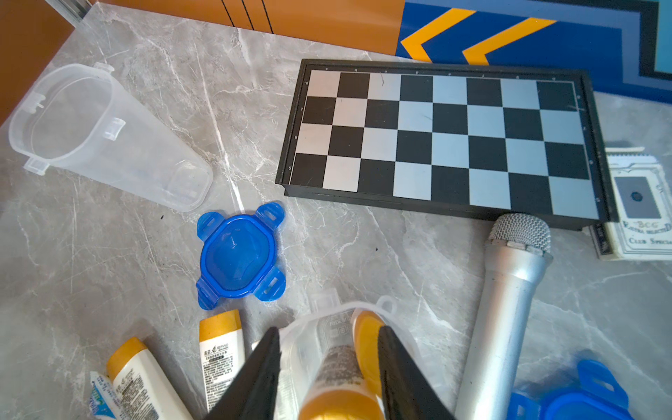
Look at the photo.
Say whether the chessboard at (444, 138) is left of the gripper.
no
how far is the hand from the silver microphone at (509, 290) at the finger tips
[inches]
7.3 inches
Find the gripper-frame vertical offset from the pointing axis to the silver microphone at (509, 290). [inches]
down 2.5 inches
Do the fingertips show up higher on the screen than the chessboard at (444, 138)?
no
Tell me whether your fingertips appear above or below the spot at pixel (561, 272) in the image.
below
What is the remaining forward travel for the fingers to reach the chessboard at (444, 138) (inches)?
7.3 inches
